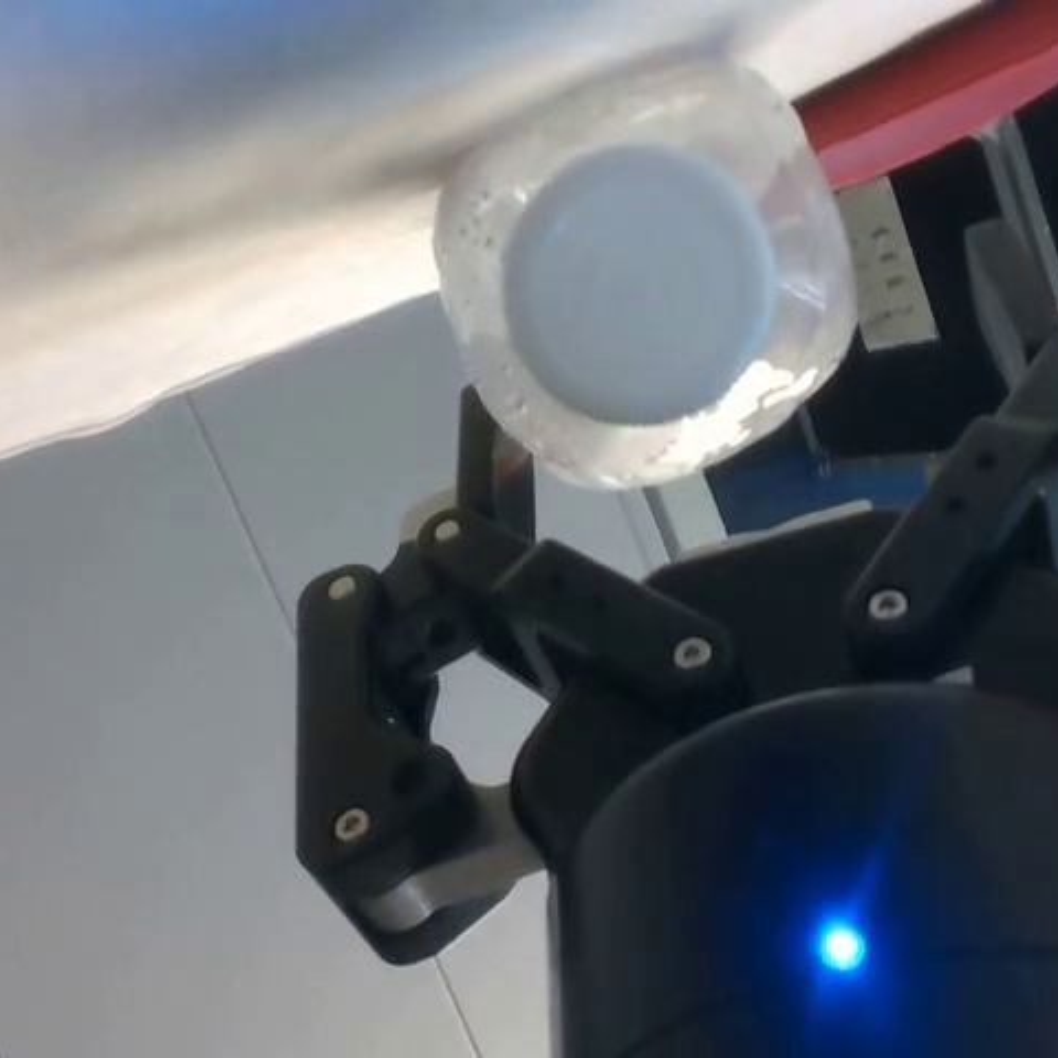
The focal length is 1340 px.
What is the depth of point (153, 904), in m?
1.173
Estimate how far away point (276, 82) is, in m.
0.124
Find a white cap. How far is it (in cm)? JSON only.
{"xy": [638, 258], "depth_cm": 14.6}
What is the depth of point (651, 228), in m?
0.145
